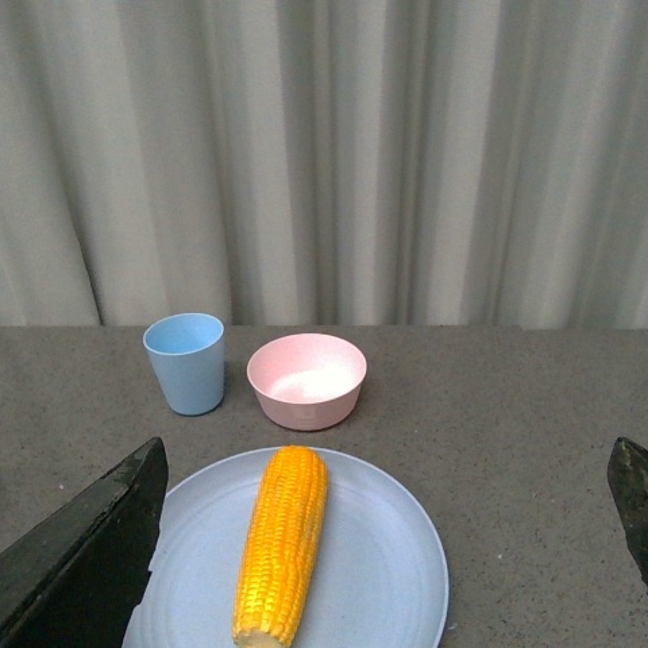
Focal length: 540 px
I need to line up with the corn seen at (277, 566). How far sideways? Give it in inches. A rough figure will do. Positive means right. -2
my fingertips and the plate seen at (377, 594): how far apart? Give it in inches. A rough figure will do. 12
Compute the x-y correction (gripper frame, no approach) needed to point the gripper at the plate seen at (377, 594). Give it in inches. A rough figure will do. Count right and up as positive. 1, -11
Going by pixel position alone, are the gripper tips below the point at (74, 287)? yes
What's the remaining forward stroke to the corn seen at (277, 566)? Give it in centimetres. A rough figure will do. 15
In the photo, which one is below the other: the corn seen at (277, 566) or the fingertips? the corn seen at (277, 566)
